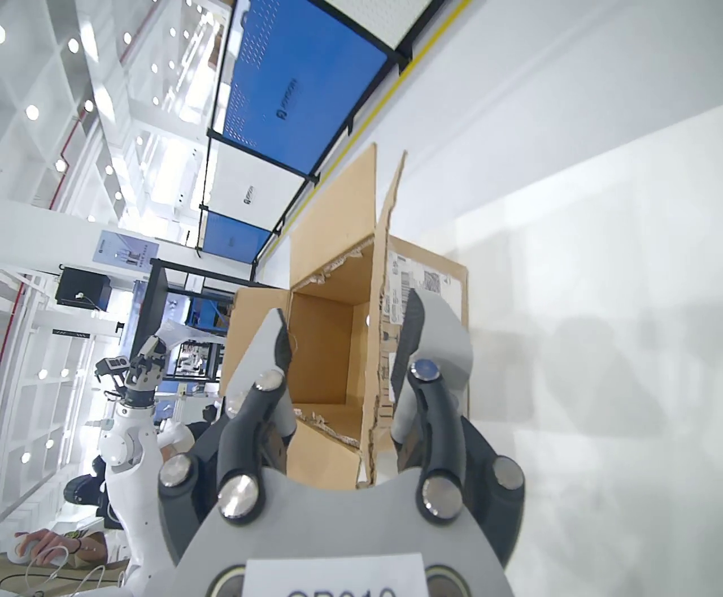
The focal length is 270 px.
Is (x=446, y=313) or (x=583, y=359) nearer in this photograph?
(x=446, y=313)

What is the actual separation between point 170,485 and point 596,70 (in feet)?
4.41

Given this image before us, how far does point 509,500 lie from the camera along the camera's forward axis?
0.06 meters

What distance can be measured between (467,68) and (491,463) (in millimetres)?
1826

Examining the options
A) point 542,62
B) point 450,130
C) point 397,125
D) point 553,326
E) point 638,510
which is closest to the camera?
point 638,510

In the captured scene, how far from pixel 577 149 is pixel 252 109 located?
244.5 cm

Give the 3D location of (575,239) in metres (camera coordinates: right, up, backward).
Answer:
(0.234, 0.063, -0.274)

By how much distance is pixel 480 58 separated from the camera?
4.044 ft

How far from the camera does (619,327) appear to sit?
0.758ft

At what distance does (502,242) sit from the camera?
13.37 inches

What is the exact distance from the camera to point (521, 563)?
0.25 metres

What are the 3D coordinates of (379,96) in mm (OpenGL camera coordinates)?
(205, 1674, -2156)

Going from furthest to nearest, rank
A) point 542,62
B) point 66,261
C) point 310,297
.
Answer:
point 66,261, point 542,62, point 310,297

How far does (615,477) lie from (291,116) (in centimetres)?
287.7

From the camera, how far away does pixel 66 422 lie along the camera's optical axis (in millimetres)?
3917

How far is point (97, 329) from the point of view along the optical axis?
3.72m

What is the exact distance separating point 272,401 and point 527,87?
1.44m

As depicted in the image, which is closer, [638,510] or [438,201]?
[638,510]

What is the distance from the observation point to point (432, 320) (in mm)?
100

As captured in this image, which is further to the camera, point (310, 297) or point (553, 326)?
point (310, 297)

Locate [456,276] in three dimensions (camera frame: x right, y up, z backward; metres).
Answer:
(0.135, 0.028, -0.359)

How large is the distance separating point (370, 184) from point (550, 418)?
311 mm

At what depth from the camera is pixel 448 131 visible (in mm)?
1359
